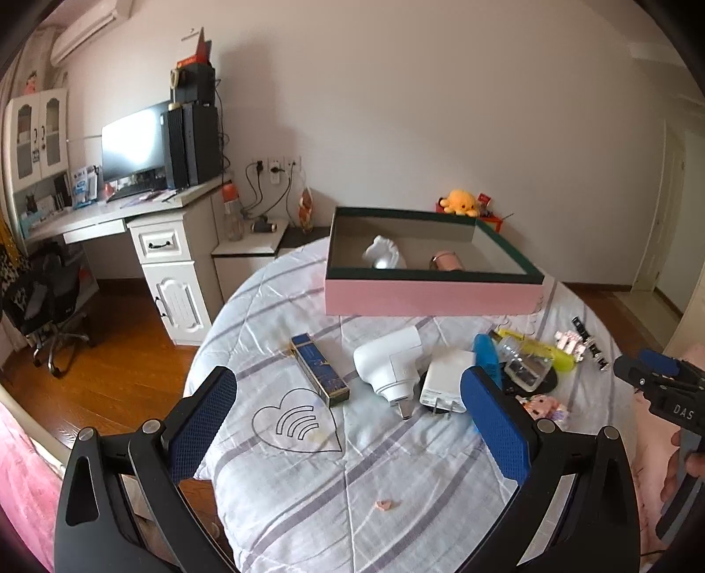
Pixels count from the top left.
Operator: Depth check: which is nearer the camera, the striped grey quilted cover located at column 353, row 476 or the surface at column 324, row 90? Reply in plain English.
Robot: Of the striped grey quilted cover located at column 353, row 476 and the surface at column 324, row 90, the one in front from the camera's view is the striped grey quilted cover located at column 353, row 476.
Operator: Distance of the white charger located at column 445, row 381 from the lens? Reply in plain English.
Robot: In this image, the depth of the white charger located at column 445, row 381 is roughly 18.8 cm.
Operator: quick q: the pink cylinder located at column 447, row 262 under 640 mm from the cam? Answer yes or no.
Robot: Yes.
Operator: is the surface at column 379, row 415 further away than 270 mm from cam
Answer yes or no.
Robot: No.
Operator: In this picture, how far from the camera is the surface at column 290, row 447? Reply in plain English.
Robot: The depth of the surface at column 290, row 447 is 16.9 cm.
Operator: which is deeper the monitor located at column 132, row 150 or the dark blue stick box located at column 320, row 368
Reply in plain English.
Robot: Checking the monitor located at column 132, row 150 against the dark blue stick box located at column 320, row 368, the farther from the camera turns out to be the monitor.
